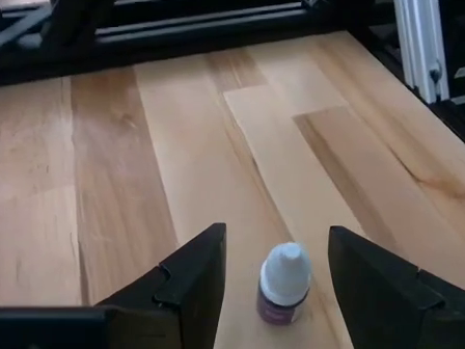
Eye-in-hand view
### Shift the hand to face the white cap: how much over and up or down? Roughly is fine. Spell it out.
one millimetre to the right / eight millimetres down

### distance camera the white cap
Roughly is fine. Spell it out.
one hundred eleven millimetres

